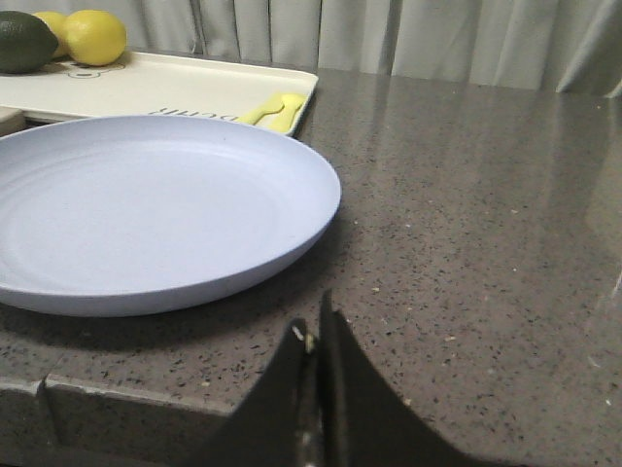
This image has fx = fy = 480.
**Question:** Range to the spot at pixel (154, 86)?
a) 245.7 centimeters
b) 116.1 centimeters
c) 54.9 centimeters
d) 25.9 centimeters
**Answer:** c

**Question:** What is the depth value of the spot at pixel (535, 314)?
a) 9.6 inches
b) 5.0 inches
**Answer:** a

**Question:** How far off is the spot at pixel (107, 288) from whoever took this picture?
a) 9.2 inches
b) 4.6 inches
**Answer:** a

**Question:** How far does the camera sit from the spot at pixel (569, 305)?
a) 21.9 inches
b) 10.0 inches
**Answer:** b

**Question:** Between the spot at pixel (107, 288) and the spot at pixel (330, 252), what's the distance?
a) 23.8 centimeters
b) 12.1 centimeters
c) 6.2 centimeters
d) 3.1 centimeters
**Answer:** b

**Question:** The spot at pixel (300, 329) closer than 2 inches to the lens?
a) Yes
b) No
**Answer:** b

